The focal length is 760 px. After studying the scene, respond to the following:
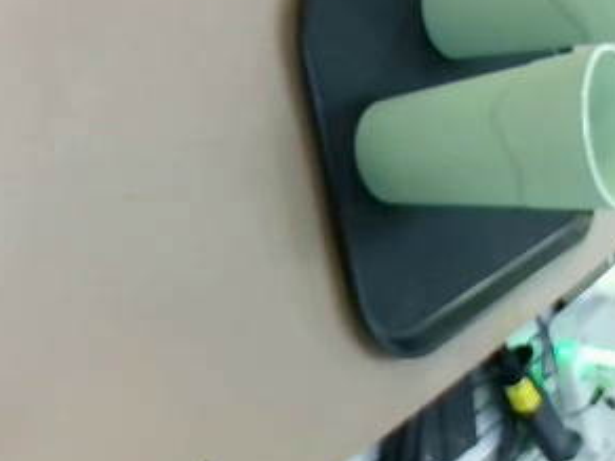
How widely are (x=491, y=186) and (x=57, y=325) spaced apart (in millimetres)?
230

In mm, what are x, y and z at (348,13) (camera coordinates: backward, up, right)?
(-463, 134, 24)

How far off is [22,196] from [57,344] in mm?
66

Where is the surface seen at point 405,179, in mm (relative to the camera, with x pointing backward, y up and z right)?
(-443, 29, 57)

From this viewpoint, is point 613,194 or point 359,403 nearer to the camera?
point 613,194

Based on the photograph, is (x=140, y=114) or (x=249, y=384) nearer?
(x=140, y=114)

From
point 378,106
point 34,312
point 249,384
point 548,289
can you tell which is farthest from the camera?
point 548,289

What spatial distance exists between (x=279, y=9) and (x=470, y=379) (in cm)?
47.9

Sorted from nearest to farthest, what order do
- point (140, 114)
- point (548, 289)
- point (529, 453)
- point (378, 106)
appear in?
point (140, 114) → point (378, 106) → point (548, 289) → point (529, 453)

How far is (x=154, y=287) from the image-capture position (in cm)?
36.6

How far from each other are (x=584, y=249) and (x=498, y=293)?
0.17 metres

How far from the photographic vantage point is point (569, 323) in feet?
3.08

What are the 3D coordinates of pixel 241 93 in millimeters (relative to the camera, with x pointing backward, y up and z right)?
(-406, 73, -36)

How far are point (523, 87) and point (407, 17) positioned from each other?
0.16 m

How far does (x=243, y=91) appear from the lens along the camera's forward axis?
0.41 metres

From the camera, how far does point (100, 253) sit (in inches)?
13.60

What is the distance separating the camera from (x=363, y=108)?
47.0cm

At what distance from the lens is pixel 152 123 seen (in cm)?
36.7

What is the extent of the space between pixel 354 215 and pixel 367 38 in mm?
113

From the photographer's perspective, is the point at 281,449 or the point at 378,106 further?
the point at 378,106

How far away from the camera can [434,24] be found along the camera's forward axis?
50.9cm

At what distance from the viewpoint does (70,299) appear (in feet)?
1.10

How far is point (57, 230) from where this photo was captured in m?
0.33
